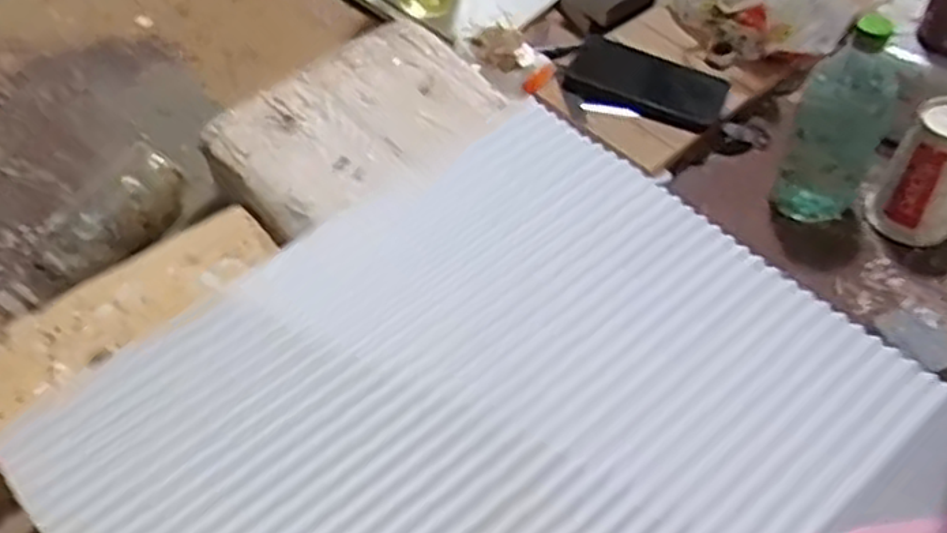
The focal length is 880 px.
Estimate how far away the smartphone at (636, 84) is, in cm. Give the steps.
Edges: (569, 62), (720, 115)
Actual size across the view ≈ 17.4 cm
Size in the image = √((720 − 569)² + (115 − 62)²) = 160 px
Distance = focal length × actual size ÷ size in the image = 880 × 17.4 ÷ 160 = 95.7 cm
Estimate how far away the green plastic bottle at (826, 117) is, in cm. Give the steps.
Edges: (888, 19), (793, 220)
Actual size across the view ≈ 20.9 cm
Size in the image = √((888 − 793)² + (220 − 19)²) = 222 px
Distance = focal length × actual size ÷ size in the image = 880 × 20.9 ÷ 222 = 82.8 cm
